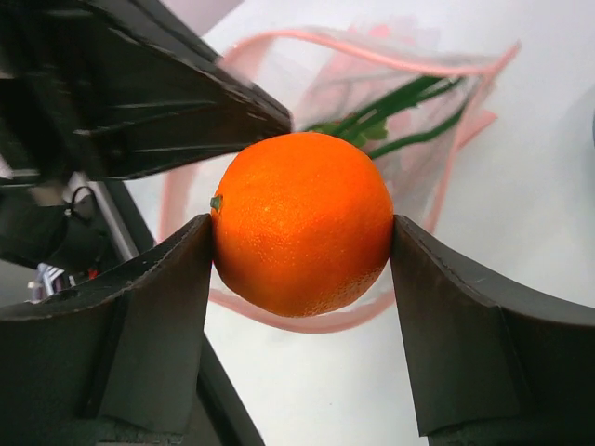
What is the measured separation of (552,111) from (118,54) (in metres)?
0.44

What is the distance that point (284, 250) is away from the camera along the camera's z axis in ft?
0.43

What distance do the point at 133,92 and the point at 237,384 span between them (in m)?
0.30

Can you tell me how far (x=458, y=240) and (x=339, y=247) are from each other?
0.27 meters

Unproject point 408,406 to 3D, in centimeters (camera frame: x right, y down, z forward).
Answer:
(8.9, 16.6, 29.2)

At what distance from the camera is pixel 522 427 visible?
0.220ft

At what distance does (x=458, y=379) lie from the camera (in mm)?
90

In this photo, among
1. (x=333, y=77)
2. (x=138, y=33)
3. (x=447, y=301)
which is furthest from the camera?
(x=333, y=77)

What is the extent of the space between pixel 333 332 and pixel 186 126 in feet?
0.85

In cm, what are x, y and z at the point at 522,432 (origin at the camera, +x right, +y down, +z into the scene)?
(4.3, 4.4, 6.7)

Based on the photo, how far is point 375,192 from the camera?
0.14m

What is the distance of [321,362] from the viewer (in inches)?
13.18

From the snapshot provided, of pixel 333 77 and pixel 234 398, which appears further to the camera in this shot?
pixel 333 77

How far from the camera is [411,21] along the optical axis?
1.807 ft

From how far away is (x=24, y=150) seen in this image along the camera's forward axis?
0.13 metres

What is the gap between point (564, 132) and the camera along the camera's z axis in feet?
1.24

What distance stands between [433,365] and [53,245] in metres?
0.45

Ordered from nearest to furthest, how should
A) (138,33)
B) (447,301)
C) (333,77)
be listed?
(447,301) → (138,33) → (333,77)

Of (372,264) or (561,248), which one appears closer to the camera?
(372,264)

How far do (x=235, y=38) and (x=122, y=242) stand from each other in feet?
1.33

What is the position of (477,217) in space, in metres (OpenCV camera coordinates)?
(0.177, 0.011, 0.362)

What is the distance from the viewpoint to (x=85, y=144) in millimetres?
136

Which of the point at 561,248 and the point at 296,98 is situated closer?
the point at 561,248
